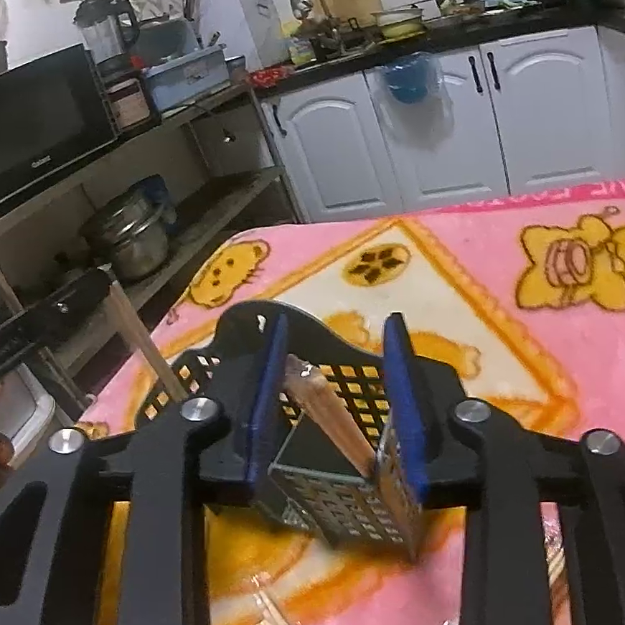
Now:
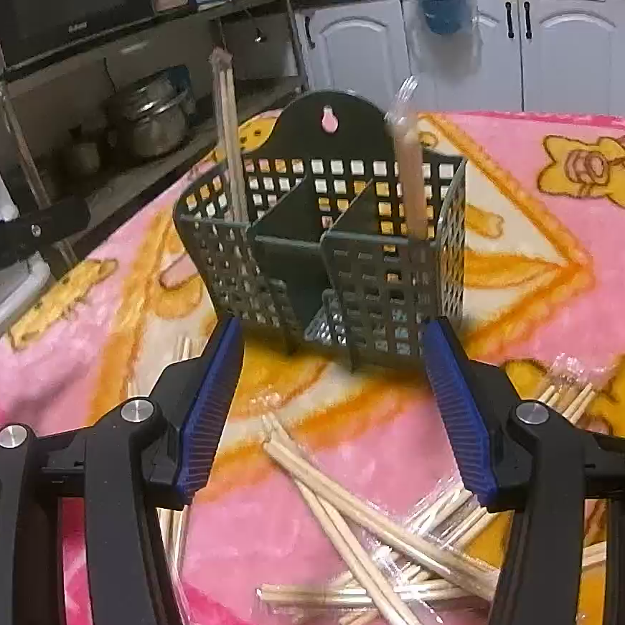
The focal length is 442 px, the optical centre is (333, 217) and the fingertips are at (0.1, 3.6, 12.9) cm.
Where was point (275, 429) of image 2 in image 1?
[266, 607]
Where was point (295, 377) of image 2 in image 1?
[282, 554]
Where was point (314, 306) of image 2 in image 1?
[283, 502]
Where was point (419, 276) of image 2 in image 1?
[370, 499]
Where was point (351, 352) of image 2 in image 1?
[328, 535]
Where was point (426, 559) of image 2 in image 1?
out of view
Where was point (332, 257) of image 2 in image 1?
[284, 480]
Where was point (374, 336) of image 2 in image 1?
[344, 527]
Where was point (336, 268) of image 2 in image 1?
[292, 486]
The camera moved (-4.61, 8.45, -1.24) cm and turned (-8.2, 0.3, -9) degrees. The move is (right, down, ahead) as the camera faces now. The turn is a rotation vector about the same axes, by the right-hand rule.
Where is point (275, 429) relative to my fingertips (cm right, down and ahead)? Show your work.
Match in image 1: (266, 607)
Lens distortion: too large to triangulate
Depth by eye ≈ 24.7 cm
Right of the camera ≈ -3.6 cm
Down from the camera ≈ 13.0 cm
Offset = (right, down, depth) - fingertips = (-3.6, 13.0, 24.7) - (0.1, 3.6, 12.9) = (-3.7, 9.4, 11.8) cm
If I closed now, would that point be between the fingertips? no
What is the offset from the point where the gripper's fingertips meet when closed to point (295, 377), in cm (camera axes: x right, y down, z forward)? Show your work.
Match in image 1: (282, 554)
Lens distortion: too large to triangulate
Depth by eye ≈ 28.5 cm
Right of the camera ≈ -2.6 cm
Down from the camera ≈ 10.8 cm
Offset = (right, down, depth) - fingertips = (-2.6, 10.8, 28.5) - (0.1, 3.6, 12.9) = (-2.7, 7.2, 15.6) cm
If I closed now, would that point be between the fingertips? no
